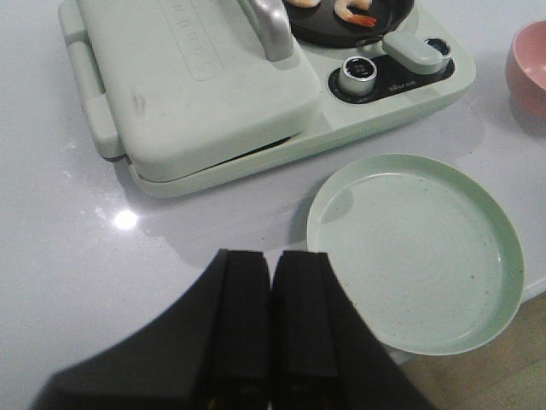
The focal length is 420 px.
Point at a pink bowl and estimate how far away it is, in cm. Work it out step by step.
Position in the image: (531, 43)
Edge pixels: (525, 26), (525, 108)
Apparent size = 108 - 26 = 82 px
Physical size: about 9.3 cm
Depth = focal length * physical size / apparent size = 420 * 9.3 / 82 = 47.6 cm
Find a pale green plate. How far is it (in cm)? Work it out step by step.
Position in the image: (423, 249)
Edge pixels: (354, 162), (490, 339)
Apparent size = sqrt((490 - 354)^2 + (339 - 162)^2) = 223 px
Physical size: about 18.3 cm
Depth = focal length * physical size / apparent size = 420 * 18.3 / 223 = 34.5 cm
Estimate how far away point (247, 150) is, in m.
0.344
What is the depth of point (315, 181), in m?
0.415
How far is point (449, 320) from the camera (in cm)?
34.4
